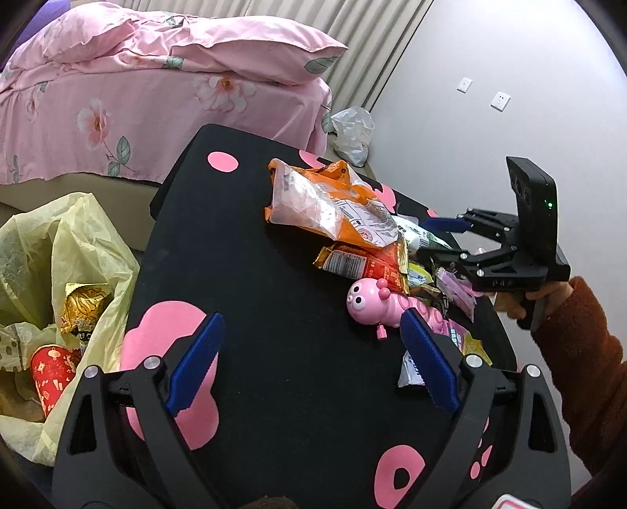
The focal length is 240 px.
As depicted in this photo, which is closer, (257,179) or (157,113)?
(257,179)

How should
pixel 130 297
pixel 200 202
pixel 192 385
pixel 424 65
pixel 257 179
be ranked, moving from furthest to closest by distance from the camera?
pixel 424 65 > pixel 257 179 > pixel 200 202 > pixel 130 297 > pixel 192 385

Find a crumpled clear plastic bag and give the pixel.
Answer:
(353, 133)

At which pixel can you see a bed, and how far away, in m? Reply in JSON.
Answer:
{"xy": [157, 90], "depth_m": 0.300}

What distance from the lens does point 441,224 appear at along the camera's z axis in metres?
0.258

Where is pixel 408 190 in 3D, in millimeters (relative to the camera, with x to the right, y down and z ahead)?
(557, -337, 1263)

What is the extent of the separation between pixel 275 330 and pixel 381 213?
16.1 centimetres

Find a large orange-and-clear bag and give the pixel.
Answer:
(325, 204)

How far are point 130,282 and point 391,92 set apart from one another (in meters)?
2.150

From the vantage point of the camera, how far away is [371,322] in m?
0.177

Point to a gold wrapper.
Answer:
(84,309)

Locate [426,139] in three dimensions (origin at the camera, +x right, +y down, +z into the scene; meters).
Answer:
(0.660, -0.630, 1.159)

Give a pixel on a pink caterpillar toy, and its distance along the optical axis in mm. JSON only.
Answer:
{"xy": [376, 305], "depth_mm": 170}

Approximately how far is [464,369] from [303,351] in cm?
10.9

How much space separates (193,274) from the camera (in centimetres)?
15.1

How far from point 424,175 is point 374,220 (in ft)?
3.688

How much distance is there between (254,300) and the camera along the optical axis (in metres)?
0.161

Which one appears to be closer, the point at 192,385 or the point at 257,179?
the point at 192,385

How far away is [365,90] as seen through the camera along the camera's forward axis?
1.799 m

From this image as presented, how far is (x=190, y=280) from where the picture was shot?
14.7 cm

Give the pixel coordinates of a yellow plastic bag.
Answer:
(78, 243)

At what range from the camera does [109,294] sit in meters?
0.127

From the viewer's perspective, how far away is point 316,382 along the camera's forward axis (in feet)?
0.459
